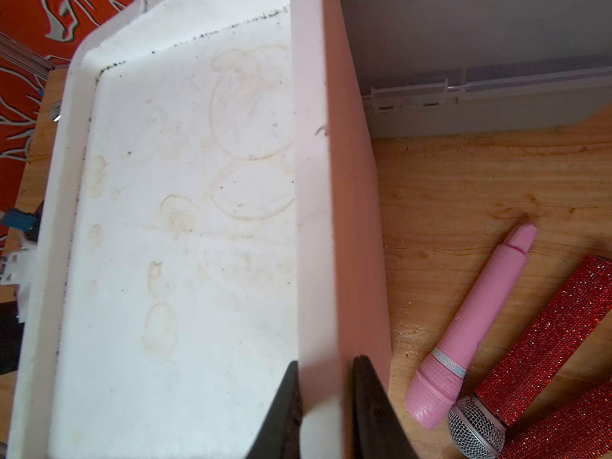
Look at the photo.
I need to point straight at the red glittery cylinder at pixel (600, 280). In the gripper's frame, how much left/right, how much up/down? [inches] To line the gripper up with the red glittery cylinder at pixel (600, 280) in its own frame, it should move 10.4 inches to the right and 3.0 inches down.
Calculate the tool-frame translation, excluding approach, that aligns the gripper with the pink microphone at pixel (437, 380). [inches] To line the gripper up with the pink microphone at pixel (437, 380) in its own frame, it should move 4.4 inches to the right and 7.0 inches down.
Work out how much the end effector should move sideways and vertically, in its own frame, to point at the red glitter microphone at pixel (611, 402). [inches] It's 10.3 inches to the right and 6.5 inches down in the gripper's frame.
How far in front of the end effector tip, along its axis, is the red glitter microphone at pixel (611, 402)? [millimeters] 91 millimeters from the fingertips.
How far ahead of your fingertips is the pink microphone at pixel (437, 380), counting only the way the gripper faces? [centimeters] 11.9 centimeters.
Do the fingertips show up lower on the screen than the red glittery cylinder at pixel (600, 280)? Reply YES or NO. YES.
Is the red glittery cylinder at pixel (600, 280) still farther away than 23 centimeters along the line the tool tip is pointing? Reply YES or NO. NO.
